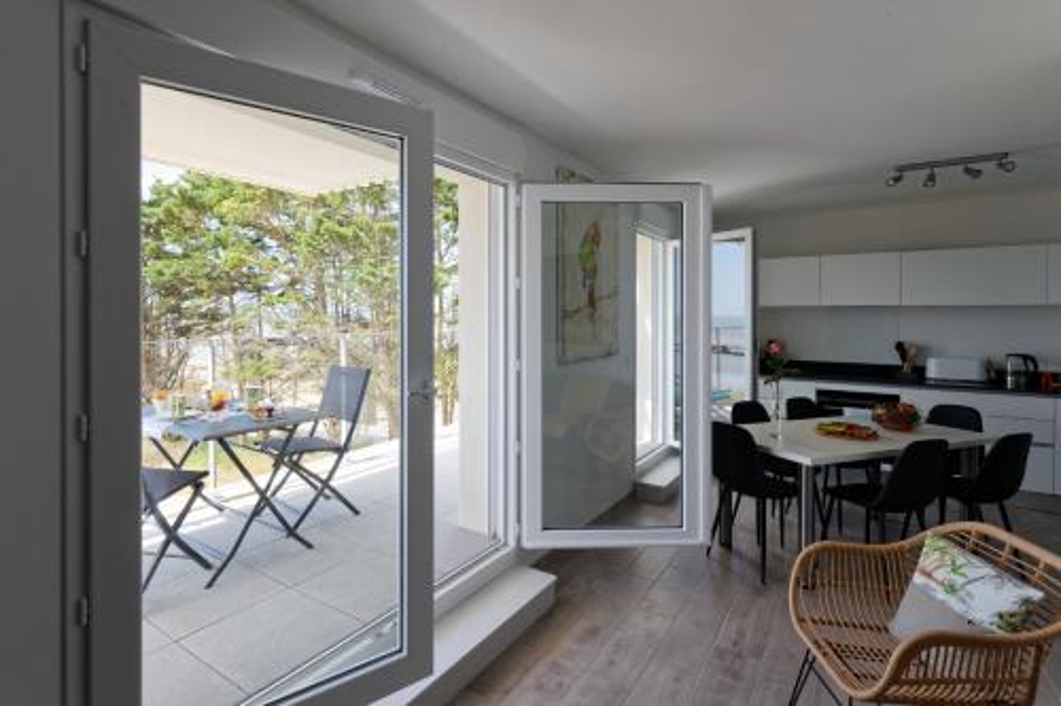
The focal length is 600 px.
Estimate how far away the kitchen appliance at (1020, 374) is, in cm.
482.6
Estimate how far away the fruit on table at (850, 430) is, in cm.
358.1
